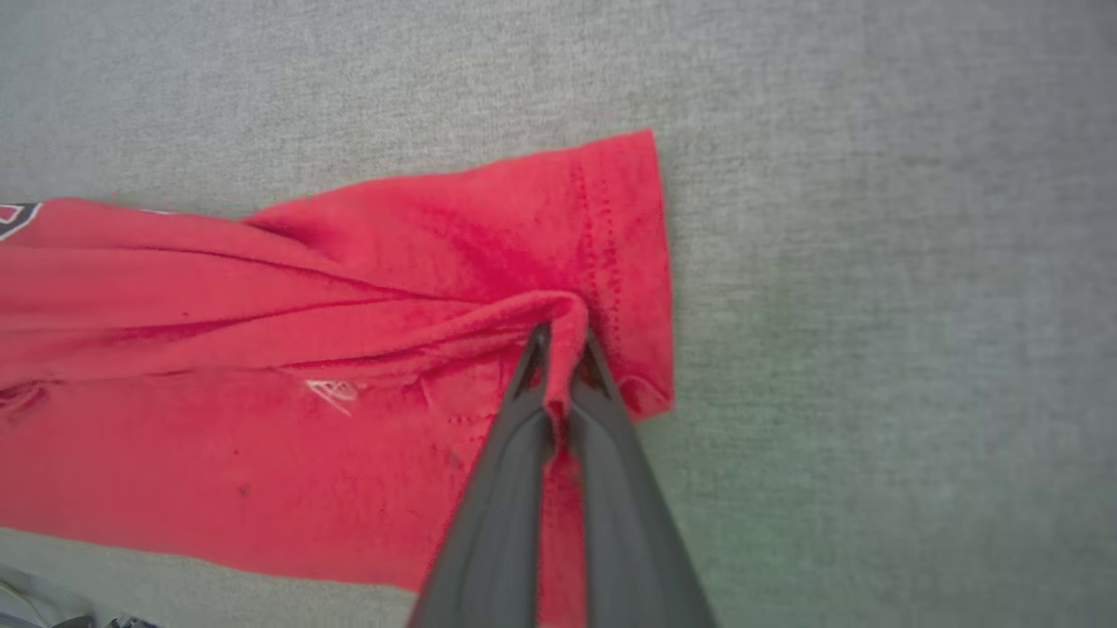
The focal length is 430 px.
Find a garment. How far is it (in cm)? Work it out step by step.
Pixel: (257, 363)
Opposite edges: (311, 196), (356, 581)
Apparent size = √((356 - 311)² + (581 - 196)²) = 388 px
Actual size ≈ 11.5 cm
Distance from the camera = focal length · actual size / apparent size = 430 · 11.5 / 388 = 12.7 cm
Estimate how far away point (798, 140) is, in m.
0.101
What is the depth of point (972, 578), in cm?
8.8
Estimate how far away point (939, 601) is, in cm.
8.9
